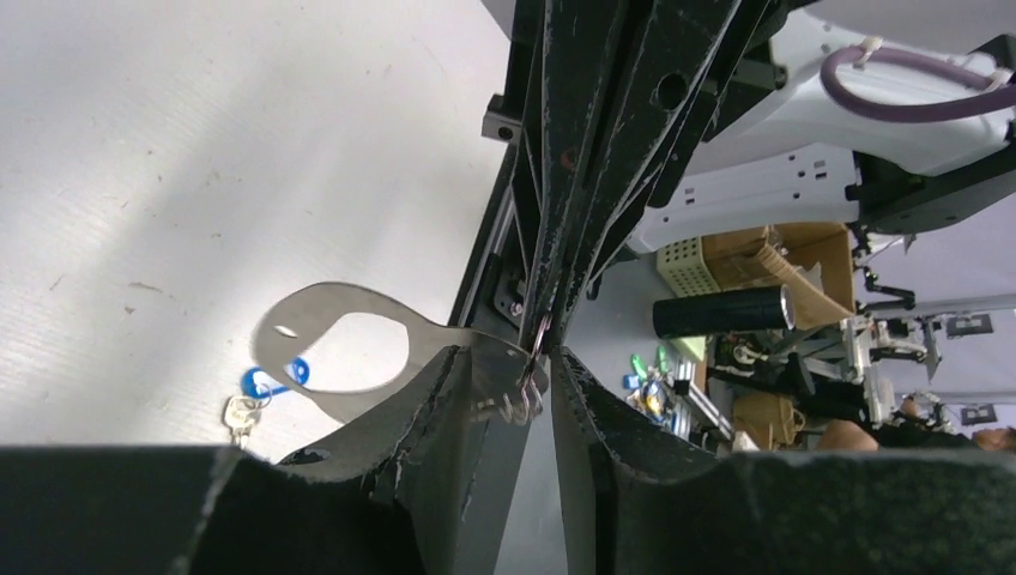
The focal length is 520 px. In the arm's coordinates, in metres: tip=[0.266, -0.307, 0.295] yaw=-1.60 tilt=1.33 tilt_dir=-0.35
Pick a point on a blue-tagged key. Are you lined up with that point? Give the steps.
Blue-tagged key: at (259, 386)
Going straight down, the gripper lands at: (161, 402)
Error right in the picture ≈ 0.058 m
Error up in the picture ≈ 0.016 m
Picture right, in the arm's axes = (cos(yaw), sin(yaw)) = (cos(-1.60), sin(-1.60)) = (-0.029, -1.000)
Picture up, in the arm's axes = (-sin(yaw), cos(yaw)) = (1.000, -0.029)
Move = error right · picture right + error up · picture up = 0.058 · (-0.029, -1.000) + 0.016 · (1.000, -0.029) = (0.014, -0.058) m
Target = tip + move = (0.266, -0.307) + (0.014, -0.058) = (0.280, -0.365) m
Distance to move = √(0.014² + (-0.058)²) = 0.060 m
Lined up (within 0.02 m)? 0.060 ≥ 0.02, so no
